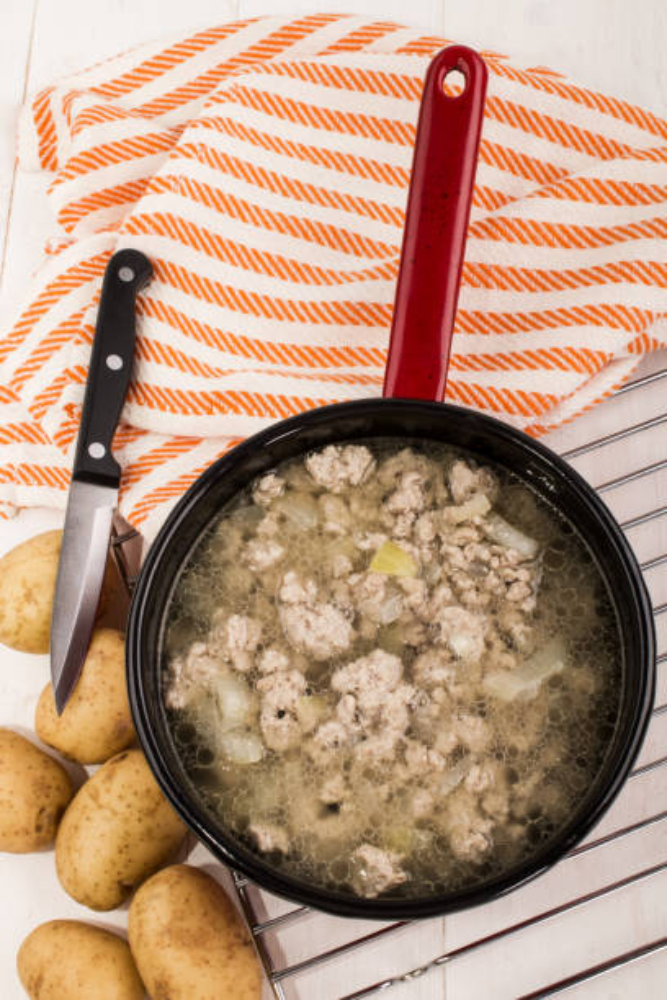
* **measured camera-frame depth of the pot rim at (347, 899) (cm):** 59.1
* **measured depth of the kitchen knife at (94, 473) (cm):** 67.9
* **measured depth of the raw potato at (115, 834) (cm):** 65.1
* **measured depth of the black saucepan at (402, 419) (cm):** 62.1
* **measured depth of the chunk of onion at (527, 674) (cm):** 60.3
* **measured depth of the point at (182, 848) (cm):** 68.9
